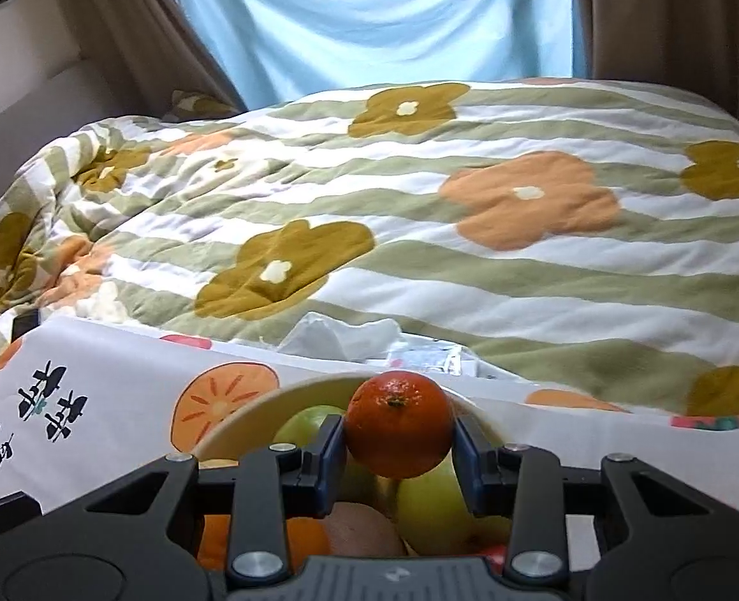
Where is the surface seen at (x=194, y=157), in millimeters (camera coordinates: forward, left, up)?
(1138, 456, 369)

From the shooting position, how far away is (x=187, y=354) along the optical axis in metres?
0.37

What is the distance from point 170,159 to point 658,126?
46.60 inches

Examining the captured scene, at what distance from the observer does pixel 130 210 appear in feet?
3.58

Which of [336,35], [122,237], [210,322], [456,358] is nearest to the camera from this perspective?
[456,358]

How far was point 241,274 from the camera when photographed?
78.2 cm

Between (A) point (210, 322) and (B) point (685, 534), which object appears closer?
(B) point (685, 534)

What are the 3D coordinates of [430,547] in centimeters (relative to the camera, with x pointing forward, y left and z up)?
(18.0, -2.5, -10.4)

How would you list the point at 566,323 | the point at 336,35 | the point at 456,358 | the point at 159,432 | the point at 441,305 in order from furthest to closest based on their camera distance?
the point at 336,35, the point at 441,305, the point at 566,323, the point at 456,358, the point at 159,432

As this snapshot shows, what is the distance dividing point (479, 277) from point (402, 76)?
1071 millimetres

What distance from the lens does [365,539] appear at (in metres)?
0.18

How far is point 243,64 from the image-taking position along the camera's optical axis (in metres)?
1.56

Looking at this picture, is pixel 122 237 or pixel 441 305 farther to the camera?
pixel 122 237

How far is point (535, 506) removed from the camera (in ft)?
0.24

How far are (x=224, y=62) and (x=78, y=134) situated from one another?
671mm

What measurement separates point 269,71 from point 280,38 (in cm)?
14.0

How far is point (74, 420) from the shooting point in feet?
1.13

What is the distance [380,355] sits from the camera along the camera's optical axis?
50.7 centimetres

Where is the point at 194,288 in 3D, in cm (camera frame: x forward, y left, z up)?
(79.9, 30.7, 2.3)

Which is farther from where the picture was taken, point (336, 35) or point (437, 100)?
point (336, 35)

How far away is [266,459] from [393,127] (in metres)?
1.02

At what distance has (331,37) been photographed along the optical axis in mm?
1403

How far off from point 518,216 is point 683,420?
50.2 centimetres
